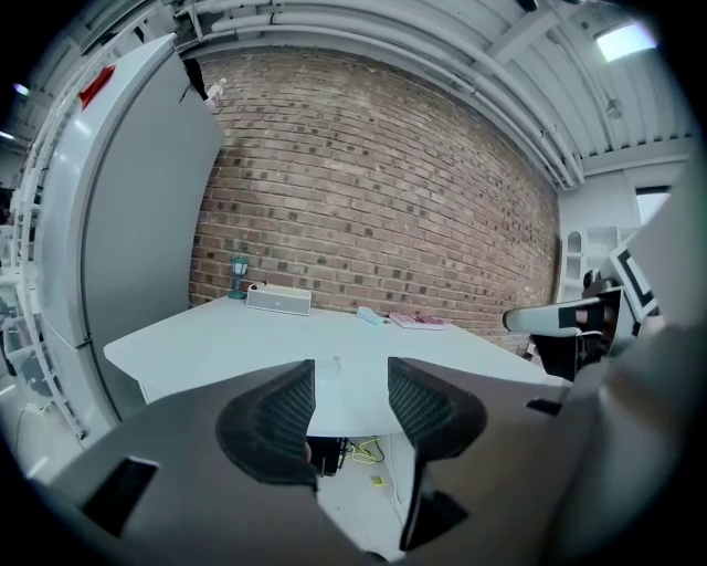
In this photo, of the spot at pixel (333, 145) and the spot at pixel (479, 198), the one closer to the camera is the spot at pixel (333, 145).
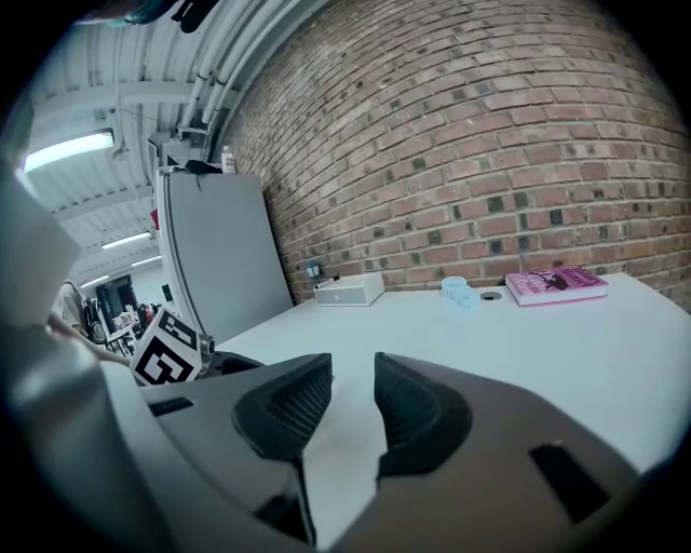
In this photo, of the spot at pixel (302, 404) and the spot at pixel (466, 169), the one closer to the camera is the spot at pixel (302, 404).
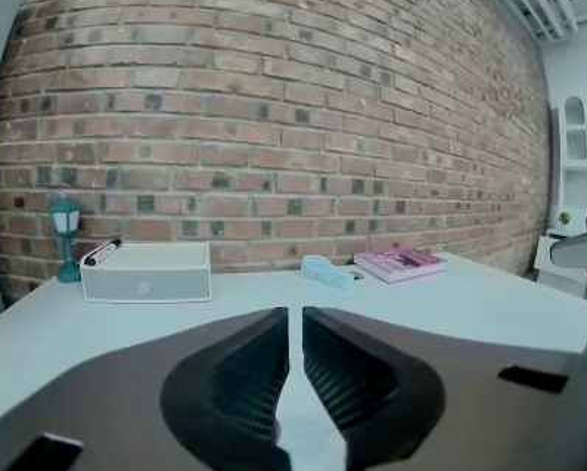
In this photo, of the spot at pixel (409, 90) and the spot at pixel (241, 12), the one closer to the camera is the spot at pixel (241, 12).
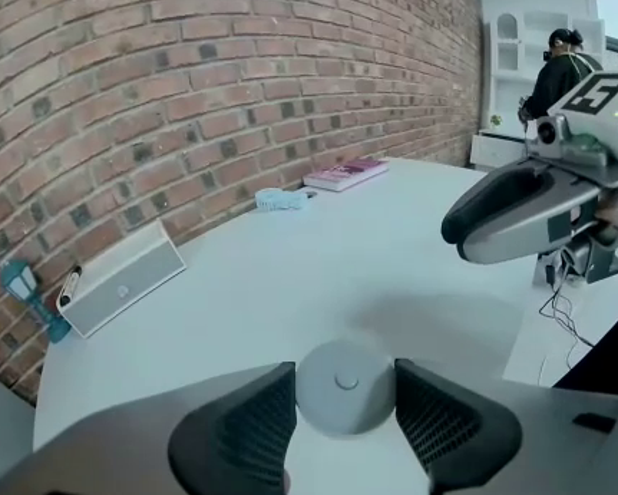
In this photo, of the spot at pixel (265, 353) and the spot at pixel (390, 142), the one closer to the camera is the spot at pixel (265, 353).
